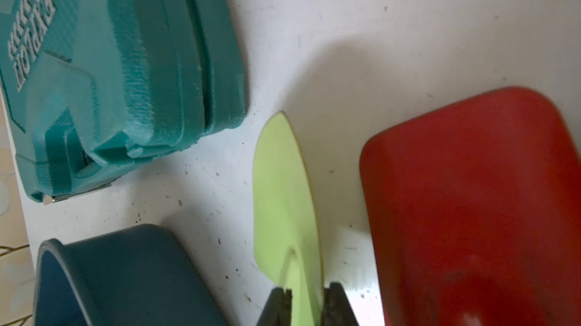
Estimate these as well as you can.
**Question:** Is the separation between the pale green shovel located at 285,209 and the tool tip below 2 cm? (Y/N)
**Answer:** N

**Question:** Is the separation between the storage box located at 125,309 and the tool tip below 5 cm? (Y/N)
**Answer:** N

